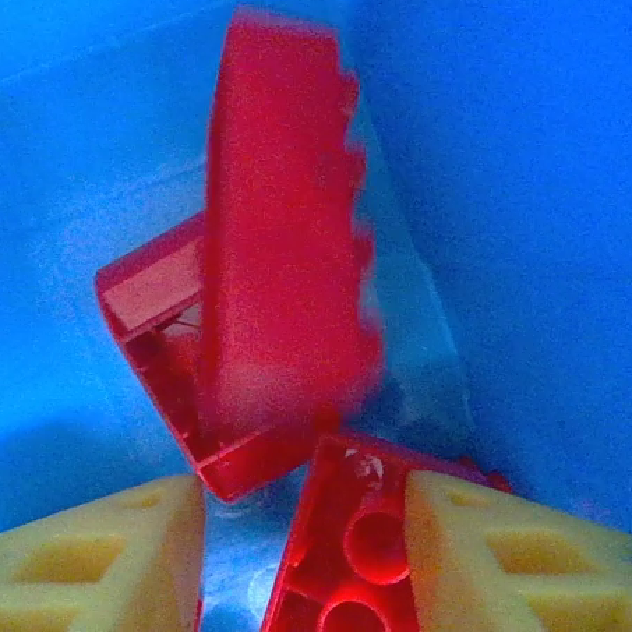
Which side of the photo, bottom or top, should a crop start from so that the hollow red brick at 154,334 disappears before the low red brick at 350,557? Return JSON.
Answer: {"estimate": "top"}
Going from the bottom of the image toward the top, which do you get to later: the low red brick at 350,557 or the hollow red brick at 154,334? Return JSON.
Answer: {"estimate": "the hollow red brick"}
Is the hollow red brick at 154,334 lost if only the left half of the frame is kept? Return JSON.
Answer: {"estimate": "no"}
Someone told to hand over the right one of the low red brick at 350,557 and the hollow red brick at 154,334, as seen in this photo, gives the low red brick at 350,557. Was that wrong? Return JSON.
Answer: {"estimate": "no"}
